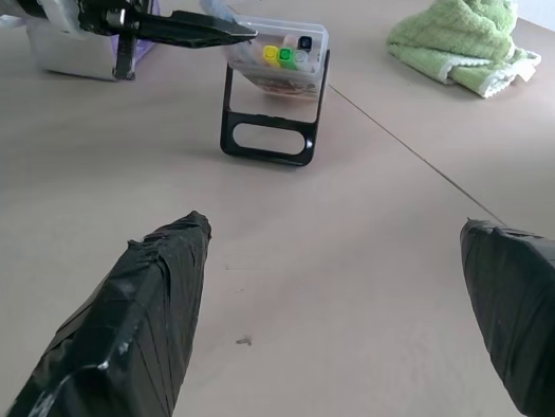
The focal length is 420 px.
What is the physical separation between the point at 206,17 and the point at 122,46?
0.215 ft

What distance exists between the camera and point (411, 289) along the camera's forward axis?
0.820 ft

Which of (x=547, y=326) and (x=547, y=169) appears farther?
(x=547, y=169)

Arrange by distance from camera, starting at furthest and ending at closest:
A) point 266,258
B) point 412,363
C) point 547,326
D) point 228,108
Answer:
point 228,108 > point 266,258 > point 412,363 > point 547,326

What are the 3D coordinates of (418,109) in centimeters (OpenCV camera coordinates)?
(13.9, -9.8, 40.6)

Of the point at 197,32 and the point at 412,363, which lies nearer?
the point at 412,363

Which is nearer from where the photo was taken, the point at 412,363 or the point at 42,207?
the point at 412,363

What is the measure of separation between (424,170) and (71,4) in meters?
0.28

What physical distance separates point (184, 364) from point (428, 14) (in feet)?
1.53

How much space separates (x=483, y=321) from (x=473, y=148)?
1.011ft

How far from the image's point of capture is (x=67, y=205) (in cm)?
29.6

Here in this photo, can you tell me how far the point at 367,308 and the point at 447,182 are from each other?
5.54 inches

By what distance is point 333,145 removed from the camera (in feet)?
1.17

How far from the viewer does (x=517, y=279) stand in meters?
0.07

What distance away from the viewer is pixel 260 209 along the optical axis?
0.980ft

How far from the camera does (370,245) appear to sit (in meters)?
0.28

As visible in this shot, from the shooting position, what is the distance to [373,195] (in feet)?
1.02

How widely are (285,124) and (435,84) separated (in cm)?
21.7

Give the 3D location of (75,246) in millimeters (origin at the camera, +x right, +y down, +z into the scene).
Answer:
(-129, 24, 271)

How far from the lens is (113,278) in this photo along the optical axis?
2.67 inches

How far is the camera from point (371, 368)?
0.704 feet

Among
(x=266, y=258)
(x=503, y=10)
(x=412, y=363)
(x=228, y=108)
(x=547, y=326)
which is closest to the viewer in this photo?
(x=547, y=326)

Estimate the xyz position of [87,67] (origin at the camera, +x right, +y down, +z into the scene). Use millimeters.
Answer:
(-187, -139, 412)
